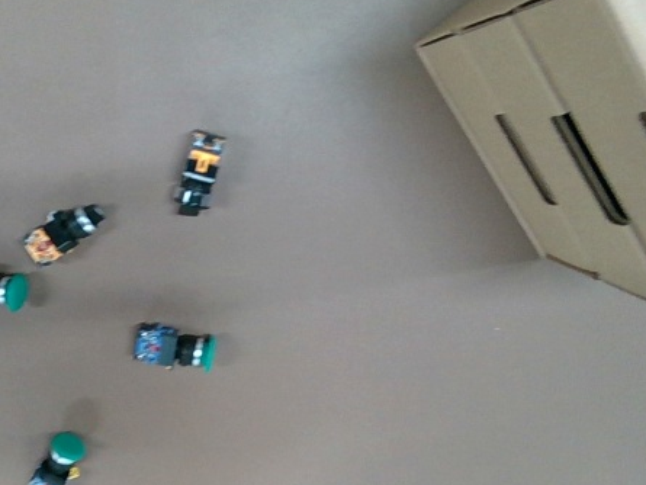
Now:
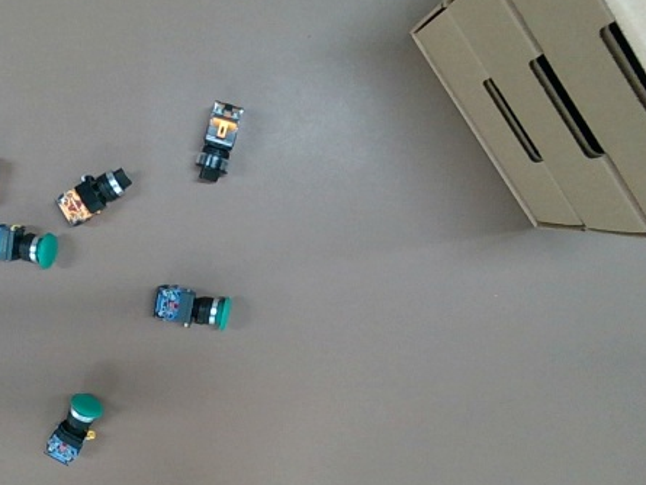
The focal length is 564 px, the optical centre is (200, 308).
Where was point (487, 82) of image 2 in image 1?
[500, 116]
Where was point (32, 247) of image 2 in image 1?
[0, 290]
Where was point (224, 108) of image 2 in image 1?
[205, 138]
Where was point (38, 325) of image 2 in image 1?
[12, 365]
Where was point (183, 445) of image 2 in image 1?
[170, 479]
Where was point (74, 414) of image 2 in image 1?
[55, 457]
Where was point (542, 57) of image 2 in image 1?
[567, 115]
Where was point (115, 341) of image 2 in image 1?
[95, 380]
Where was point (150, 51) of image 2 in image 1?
[119, 70]
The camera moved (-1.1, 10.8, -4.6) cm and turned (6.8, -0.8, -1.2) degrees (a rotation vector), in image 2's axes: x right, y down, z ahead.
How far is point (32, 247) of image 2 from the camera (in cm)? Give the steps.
Same point in image 1: (0, 290)
Lens distortion: small
With the camera's turn undone = (0, 290) rotated by (-6.8, 0.8, 1.2) degrees = (8, 353)
Disparity in y = 353 - 247 = 106 px
Pixels from centre = 353 - 308 = 45 px
Depth = (focal length × move down - pixels from centre × move ahead) / disparity = (564 × 10.8 - 45 × (-4.6)) / 106 = (6091.2 - (-207)) / 106 = 6298.2 / 106 = 59.4 cm
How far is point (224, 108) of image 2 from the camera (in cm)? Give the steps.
Same point in image 1: (205, 138)
Lens distortion: small
With the camera's turn undone = (205, 138) rotated by (-6.8, 0.8, 1.2) degrees = (215, 209)
Disparity in y = 209 - 108 = 101 px
Pixels from centre = 209 - 308 = -99 px
Depth = (focal length × move down - pixels from centre × move ahead) / disparity = (564 × 10.8 - (-99) × (-4.6)) / 101 = (6091.2 - 455.4) / 101 = 5635.8 / 101 = 55.8 cm
